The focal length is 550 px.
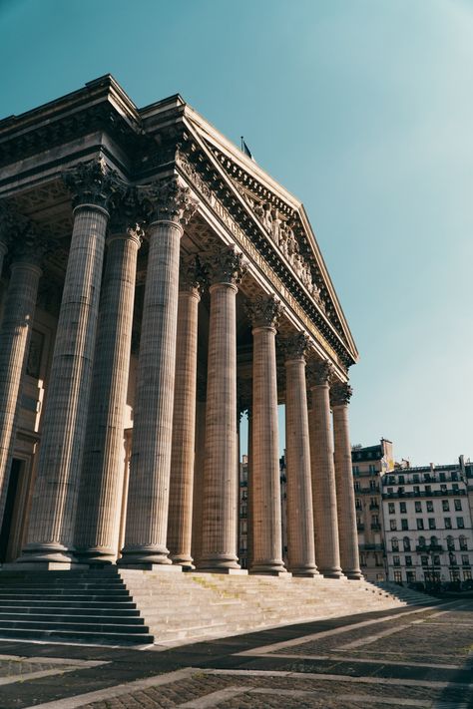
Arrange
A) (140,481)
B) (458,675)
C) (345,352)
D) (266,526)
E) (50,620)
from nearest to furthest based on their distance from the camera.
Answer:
1. (458,675)
2. (50,620)
3. (140,481)
4. (266,526)
5. (345,352)

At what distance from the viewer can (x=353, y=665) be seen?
32.7 ft

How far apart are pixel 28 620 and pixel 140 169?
63.5ft

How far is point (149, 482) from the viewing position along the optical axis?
20328 millimetres

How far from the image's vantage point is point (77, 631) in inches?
545

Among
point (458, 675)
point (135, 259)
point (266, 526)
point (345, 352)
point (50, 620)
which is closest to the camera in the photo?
point (458, 675)

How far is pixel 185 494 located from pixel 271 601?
19.6 feet

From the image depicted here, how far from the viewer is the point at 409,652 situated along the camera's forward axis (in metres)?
12.1

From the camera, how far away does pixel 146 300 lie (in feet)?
76.2

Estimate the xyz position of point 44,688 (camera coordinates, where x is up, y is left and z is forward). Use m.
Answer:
(-4.68, 2.69, 7.66)

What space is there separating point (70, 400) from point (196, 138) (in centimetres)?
1363

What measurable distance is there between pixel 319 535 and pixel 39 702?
116 ft

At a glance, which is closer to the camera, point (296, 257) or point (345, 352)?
point (296, 257)

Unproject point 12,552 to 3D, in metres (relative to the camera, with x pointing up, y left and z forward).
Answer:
(-10.31, 11.63, 28.44)

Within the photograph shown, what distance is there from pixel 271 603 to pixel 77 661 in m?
13.5

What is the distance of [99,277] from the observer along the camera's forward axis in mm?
22391

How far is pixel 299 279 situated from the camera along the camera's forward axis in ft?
128

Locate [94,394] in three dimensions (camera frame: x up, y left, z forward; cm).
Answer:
(-163, 580, 2234)

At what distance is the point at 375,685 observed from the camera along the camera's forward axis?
8.09 meters

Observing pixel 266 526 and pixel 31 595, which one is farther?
pixel 266 526

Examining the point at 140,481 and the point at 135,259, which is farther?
the point at 135,259

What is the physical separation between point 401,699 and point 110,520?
15340 millimetres

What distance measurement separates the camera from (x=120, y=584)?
1589 centimetres
